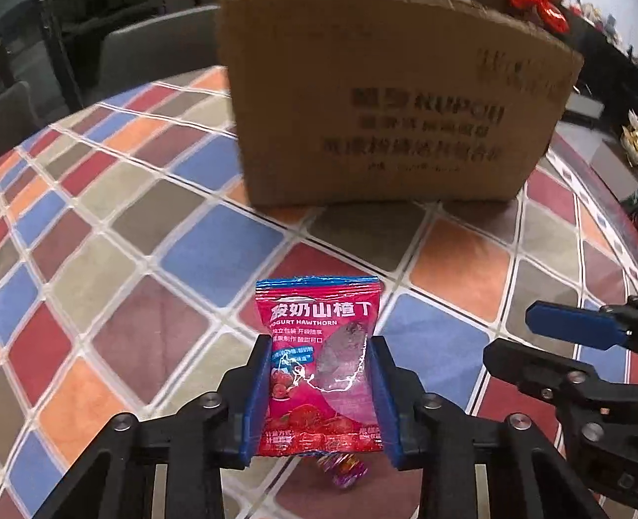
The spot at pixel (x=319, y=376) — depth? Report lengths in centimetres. 11.0
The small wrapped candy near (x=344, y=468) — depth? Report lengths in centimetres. 11.4
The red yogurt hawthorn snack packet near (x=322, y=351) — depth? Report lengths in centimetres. 11.6
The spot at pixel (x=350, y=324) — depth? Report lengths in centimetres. 12.4
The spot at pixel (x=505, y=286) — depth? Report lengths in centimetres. 18.7
